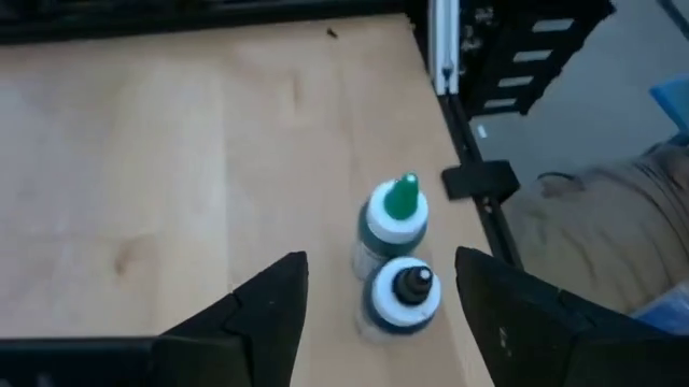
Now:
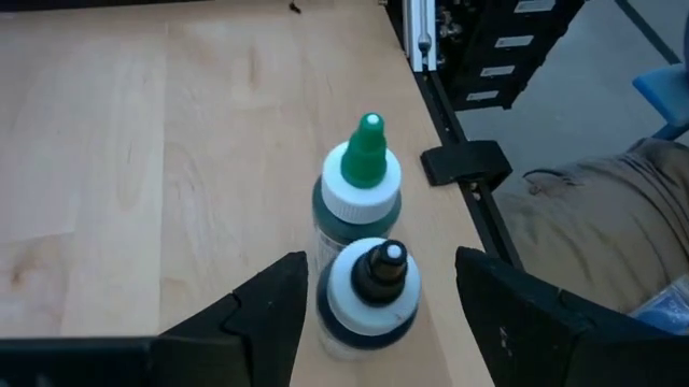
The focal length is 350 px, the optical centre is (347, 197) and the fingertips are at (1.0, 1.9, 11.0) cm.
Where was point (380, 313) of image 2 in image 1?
[410, 311]
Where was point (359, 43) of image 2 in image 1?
[388, 67]
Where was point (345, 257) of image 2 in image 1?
[387, 270]
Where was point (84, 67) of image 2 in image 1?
[155, 90]
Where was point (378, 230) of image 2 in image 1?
[409, 247]
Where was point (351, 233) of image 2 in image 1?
[389, 250]
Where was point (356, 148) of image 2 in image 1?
[397, 193]
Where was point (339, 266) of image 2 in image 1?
[383, 275]
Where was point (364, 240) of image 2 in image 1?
[402, 258]
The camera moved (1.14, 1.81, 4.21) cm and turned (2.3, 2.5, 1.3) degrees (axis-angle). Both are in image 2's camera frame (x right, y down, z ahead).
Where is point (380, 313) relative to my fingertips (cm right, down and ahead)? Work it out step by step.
Match in image 1: (410, 311)
Lens distortion: small
With the camera's turn undone = (410, 311) rotated by (-2.3, -2.5, -1.3) degrees = (398, 325)
Parallax in x = 398 - 380 = 18 px
Pixels from centre = 398 - 347 = 51 px
Depth = (focal length * move right - pixels from centre * move ahead) / parallax = (350 * 1.14 - 51 * 4.21) / 18 = (399 - 214.71) / 18 = 184.29 / 18 = 10.2 cm
Right of the camera = (x - centre x) * depth / focal length = (380 - 347) * 10.2 / 350 = 1.0 cm
Down from the camera = (y - centre y) * depth / focal length = (313 - 197) * 10.2 / 350 = 3.4 cm
Offset = (right, down, depth) - fingertips = (1.0, 3.4, 10.2) - (1.0, 1.9, 11.0) = (0.0, 1.5, -0.8) cm
If I closed now, would that point be between the fingertips? maybe
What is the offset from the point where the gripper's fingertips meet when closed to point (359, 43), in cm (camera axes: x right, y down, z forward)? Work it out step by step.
Match in image 1: (388, 67)
Lens distortion: small
With the camera's turn undone = (388, 67) rotated by (-2.3, -2.5, -1.3) degrees = (369, 83)
Parallax in y = 83 - 43 = 40 px
Pixels from centre = 83 - 197 = -114 px
Depth = (focal length * move down - pixels from centre * move ahead) / parallax = (350 * 1.81 - (-114) * 4.21) / 40 = (633.5 - (-479.94)) / 40 = 1113.44 / 40 = 27.8 cm
Right of the camera = (x - centre x) * depth / focal length = (359 - 347) * 27.8 / 350 = 1.0 cm
Down from the camera = (y - centre y) * depth / focal length = (43 - 197) * 27.8 / 350 = -12.2 cm
Offset = (right, down, depth) - fingertips = (1.0, -12.2, 27.8) - (1.0, 1.9, 11.0) = (0.0, -14.1, 16.8) cm
If I closed now, would that point be between the fingertips? no
